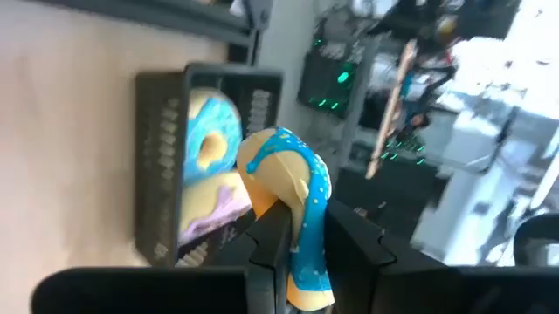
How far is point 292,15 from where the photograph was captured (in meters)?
2.123

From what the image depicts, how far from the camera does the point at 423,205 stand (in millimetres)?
3338

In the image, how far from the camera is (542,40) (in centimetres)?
267.0

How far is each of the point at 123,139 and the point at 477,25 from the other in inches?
118.62

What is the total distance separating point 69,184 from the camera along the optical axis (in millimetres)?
159

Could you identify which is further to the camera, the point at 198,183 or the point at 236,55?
the point at 236,55

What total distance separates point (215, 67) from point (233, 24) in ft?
0.247

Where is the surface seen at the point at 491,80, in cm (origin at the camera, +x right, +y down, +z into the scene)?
(217.7, -82.4, 290.0)

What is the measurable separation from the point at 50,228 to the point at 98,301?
0.531 feet

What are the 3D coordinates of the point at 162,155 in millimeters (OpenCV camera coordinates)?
(-72, -3, 170)

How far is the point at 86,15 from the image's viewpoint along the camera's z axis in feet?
0.461

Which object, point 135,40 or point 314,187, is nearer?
point 314,187

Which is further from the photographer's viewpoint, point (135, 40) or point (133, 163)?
point (133, 163)

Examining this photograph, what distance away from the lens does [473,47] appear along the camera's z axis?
2.868m

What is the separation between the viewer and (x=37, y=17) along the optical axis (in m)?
0.124

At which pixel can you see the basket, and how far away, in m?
(162, 157), 0.170 m

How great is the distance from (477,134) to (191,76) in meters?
3.647

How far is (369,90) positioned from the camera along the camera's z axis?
2.613 metres
